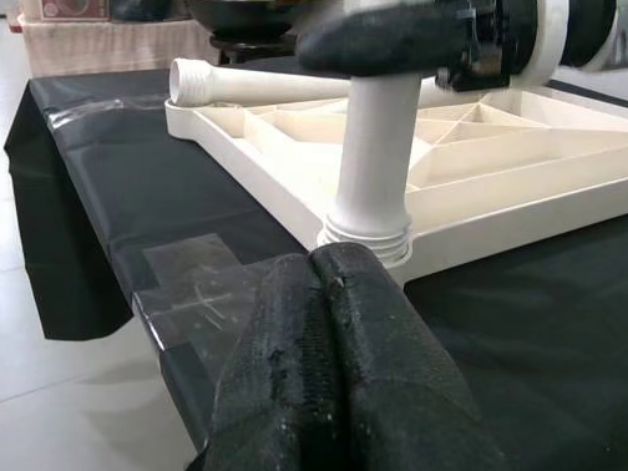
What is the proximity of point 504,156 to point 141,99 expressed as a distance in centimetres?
45.7

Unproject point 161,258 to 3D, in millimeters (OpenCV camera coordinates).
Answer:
(-106, 16, 352)

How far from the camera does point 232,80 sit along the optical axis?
525 mm

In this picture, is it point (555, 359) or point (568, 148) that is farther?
point (568, 148)

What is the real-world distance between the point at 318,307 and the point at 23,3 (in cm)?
156.1

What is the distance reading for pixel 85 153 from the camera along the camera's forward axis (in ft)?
1.664

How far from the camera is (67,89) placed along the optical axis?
27.86 inches

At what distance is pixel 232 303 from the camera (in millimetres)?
312

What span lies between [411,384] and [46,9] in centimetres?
155.7

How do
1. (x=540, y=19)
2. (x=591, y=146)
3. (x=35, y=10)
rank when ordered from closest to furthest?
1. (x=540, y=19)
2. (x=591, y=146)
3. (x=35, y=10)

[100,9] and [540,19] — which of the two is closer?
[540,19]

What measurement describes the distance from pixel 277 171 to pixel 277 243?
64mm

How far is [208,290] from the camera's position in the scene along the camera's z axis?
32.2 cm

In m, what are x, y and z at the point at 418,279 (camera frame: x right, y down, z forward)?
(0.069, 0.028, 0.340)

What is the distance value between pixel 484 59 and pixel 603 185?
21.8 cm

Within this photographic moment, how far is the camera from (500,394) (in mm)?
265

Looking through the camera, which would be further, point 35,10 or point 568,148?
point 35,10

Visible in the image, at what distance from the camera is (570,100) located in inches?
24.43

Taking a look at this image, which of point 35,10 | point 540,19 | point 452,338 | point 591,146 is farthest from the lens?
point 35,10

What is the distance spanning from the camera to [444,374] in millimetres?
67

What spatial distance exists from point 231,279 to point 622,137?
397mm

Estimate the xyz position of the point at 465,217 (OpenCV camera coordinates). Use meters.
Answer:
(0.108, -0.014, 0.368)

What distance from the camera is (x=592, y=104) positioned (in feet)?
2.054
